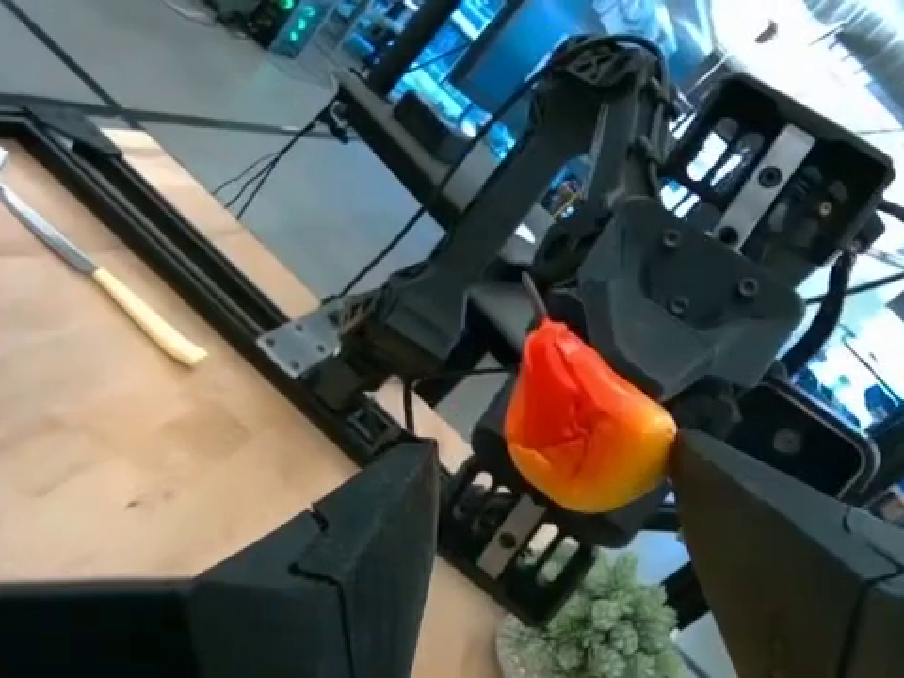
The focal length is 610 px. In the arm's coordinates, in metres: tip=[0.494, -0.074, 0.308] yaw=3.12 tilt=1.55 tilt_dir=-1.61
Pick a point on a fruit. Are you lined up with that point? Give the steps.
Fruit: at (584, 419)
Where the gripper would land if it went straight down: (552, 451)
Gap right in the picture ≈ 0.000 m
Gap up in the picture ≈ 0.000 m
Picture right, in the arm's axes = (cos(yaw), sin(yaw)) = (cos(3.12), sin(3.12)) = (-1.000, 0.022)
Picture up, in the arm's axes = (-sin(yaw), cos(yaw)) = (-0.022, -1.000)
Move = gap right · picture right + gap up · picture up = 0.000 · (-1.000, 0.022) + 0.000 · (-0.022, -1.000) = (0.000, 0.000) m
Goal = tip + move = (0.494, -0.074) + (0.000, 0.000) = (0.494, -0.074) m
Distance to move = √(0.000² + 0.000²) = 0.000 m
Lined up (within 0.02 m)? 0.000 < 0.02, so yes
